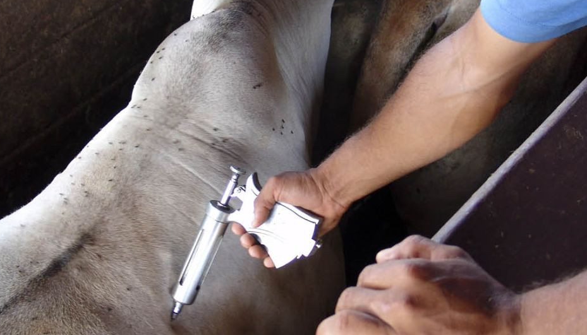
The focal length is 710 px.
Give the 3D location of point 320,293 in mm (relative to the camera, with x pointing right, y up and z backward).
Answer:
(51, -242, -1365)

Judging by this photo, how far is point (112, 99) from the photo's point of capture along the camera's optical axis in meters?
1.89

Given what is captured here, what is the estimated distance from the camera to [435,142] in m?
1.13

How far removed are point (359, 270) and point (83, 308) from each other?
890mm

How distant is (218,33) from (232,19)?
0.21ft

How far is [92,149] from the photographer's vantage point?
4.08 feet

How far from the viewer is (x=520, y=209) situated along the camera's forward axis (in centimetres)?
87

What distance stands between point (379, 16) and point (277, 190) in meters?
0.88

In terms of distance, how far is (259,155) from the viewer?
1.33 metres

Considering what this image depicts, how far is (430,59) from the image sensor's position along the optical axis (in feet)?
3.74

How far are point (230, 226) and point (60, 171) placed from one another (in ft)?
2.72

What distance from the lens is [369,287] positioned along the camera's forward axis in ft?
2.52

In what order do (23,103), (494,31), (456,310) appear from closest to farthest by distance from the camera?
(456,310)
(494,31)
(23,103)

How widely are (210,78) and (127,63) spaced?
1.93ft

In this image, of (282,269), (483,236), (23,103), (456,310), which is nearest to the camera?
(456,310)

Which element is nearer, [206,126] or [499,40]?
[499,40]

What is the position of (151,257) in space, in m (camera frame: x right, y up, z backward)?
(-0.22, -0.14, -1.10)

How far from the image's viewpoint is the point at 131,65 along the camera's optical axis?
1900 mm

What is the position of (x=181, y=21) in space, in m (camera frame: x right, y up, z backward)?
(-0.31, 0.41, -1.98)

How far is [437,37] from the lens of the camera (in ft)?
5.54

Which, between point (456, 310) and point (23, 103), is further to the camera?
point (23, 103)

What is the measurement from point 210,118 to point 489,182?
23.1 inches

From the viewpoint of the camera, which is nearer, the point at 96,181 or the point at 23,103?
the point at 96,181
